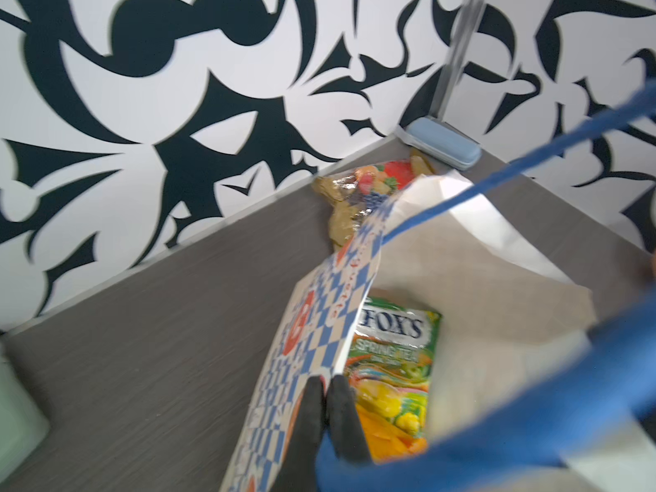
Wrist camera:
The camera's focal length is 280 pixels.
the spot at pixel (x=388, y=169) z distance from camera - 53.3 cm.
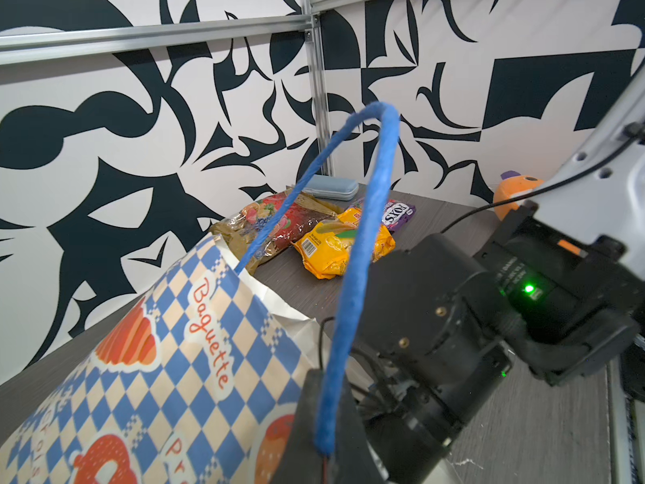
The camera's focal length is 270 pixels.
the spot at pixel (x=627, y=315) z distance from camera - 14.5 cm.
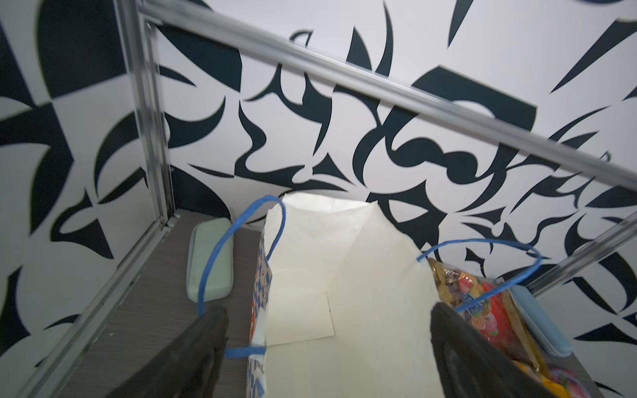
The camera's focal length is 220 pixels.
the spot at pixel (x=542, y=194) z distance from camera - 57.2 cm.
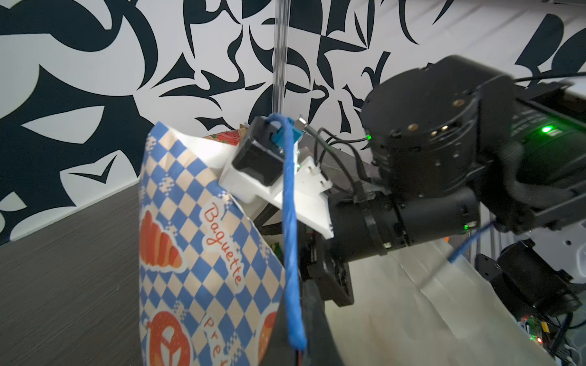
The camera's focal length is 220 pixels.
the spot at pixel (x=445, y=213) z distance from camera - 15.0 cm.
